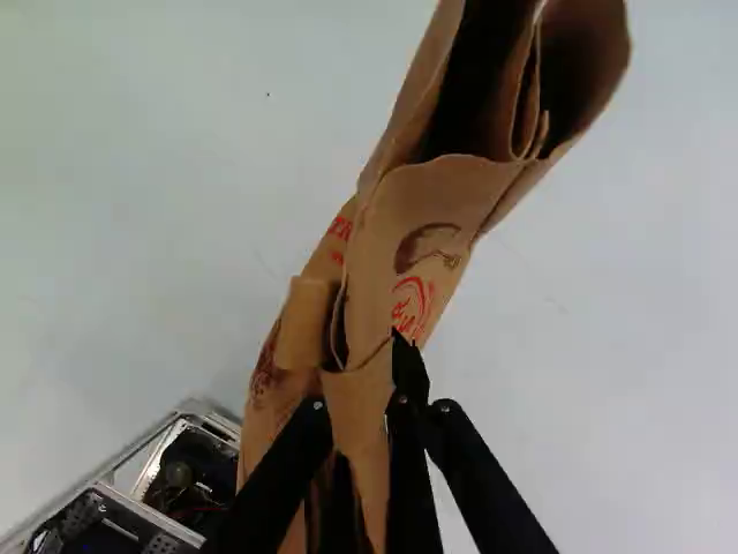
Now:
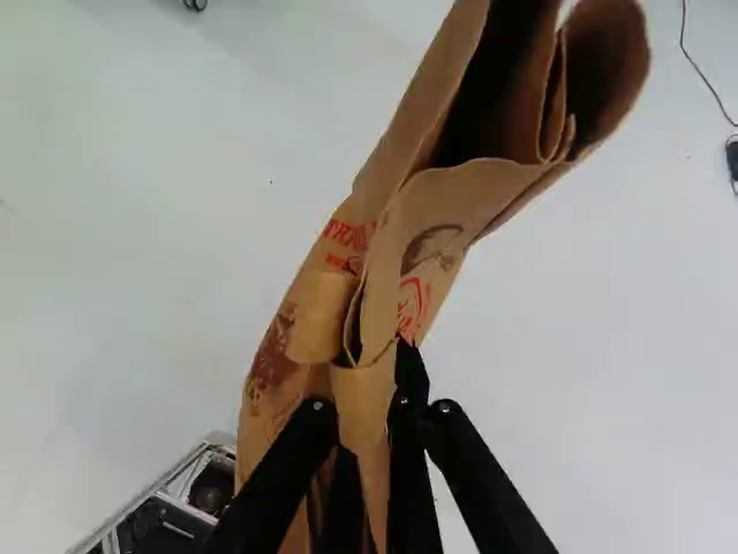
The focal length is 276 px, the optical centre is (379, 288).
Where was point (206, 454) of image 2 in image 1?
[180, 422]
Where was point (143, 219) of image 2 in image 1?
[108, 136]
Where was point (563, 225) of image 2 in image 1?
[647, 190]
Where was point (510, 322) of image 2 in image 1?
[552, 309]
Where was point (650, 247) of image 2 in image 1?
out of view
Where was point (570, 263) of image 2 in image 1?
[645, 242]
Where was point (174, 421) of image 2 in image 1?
[150, 379]
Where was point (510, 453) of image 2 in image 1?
[523, 454]
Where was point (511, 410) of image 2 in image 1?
[533, 409]
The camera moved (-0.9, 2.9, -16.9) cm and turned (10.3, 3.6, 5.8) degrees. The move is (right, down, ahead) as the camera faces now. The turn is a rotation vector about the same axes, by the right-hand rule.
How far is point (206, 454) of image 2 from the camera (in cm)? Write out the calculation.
Match in image 1: (180, 422)
Lens distortion: small
With the camera's turn undone = (180, 422) rotated by (-10.3, -3.6, -5.8) degrees = (145, 525)
Parallax in y = 525 - 454 = 71 px
Pixels from centre = 525 - 288 = 237 px
Depth = (focal length * move down - pixels from centre * move ahead) / parallax = (276 * 2.9 - 237 * (-16.9)) / 71 = (800.4 - (-4005.3)) / 71 = 4805.7 / 71 = 67.7 cm
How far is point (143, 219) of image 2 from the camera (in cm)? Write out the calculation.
Match in image 1: (108, 136)
Lens distortion: too large to triangulate
Depth ≈ 80.2 cm
